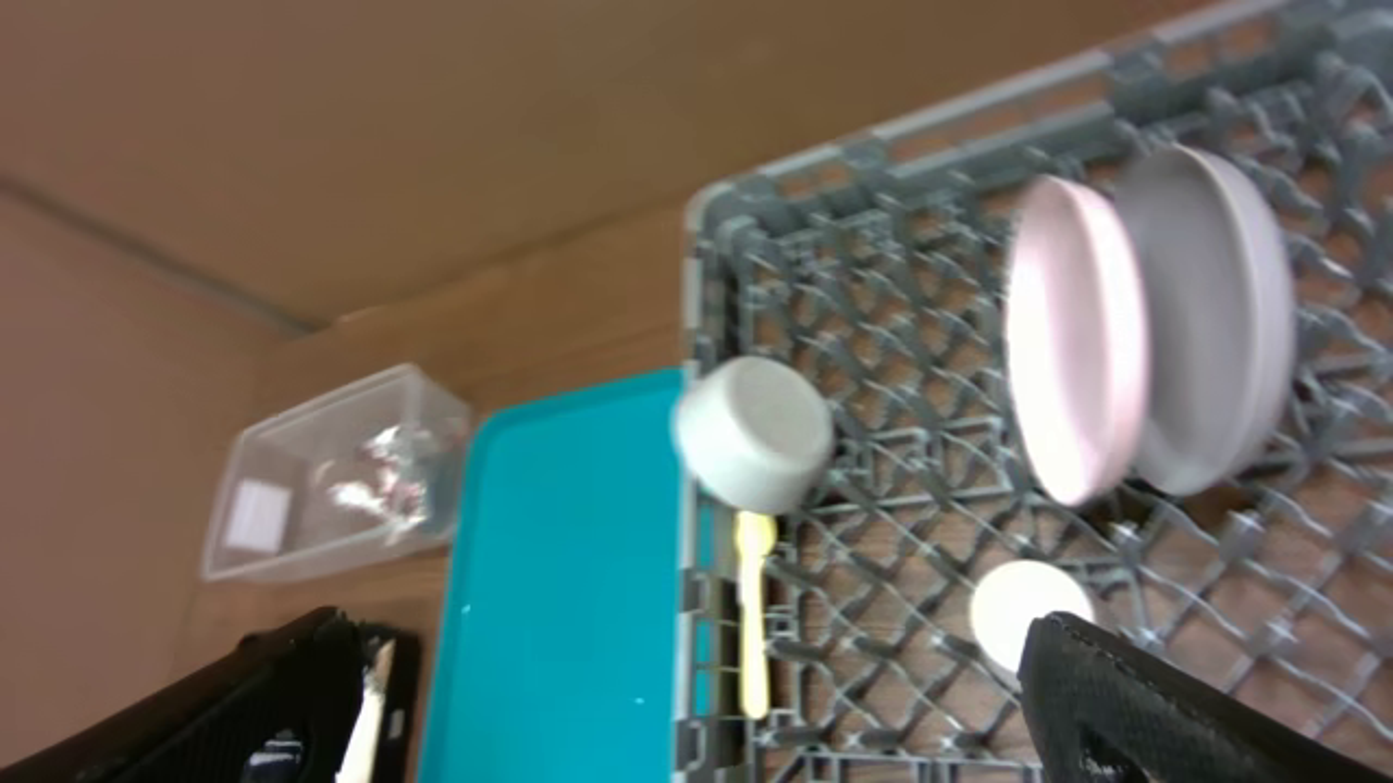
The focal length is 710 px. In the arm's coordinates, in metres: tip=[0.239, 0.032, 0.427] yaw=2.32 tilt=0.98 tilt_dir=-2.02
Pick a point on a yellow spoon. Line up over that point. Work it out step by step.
Yellow spoon: pixel (756, 531)
Where the gripper would land: (1015, 713)
Gap right in the image ≈ -0.152 m
Gap up in the image ≈ 0.123 m
Image right, in the arm's axes = (cos(yaw), sin(yaw)) = (cos(2.32), sin(2.32)) = (-0.681, 0.732)
Image up, in the arm's axes = (-sin(yaw), cos(yaw)) = (-0.732, -0.681)
Move = gap right · image right + gap up · image up = -0.152 · (-0.681, 0.732) + 0.123 · (-0.732, -0.681) = (0.013, -0.195) m
Goal = tip + move = (0.239, 0.032) + (0.013, -0.195) = (0.252, -0.163) m
Distance to move = √(0.013² + (-0.195)²) = 0.195 m
Lined up already (within 0.02 m)? 0.195 ≥ 0.02, so no
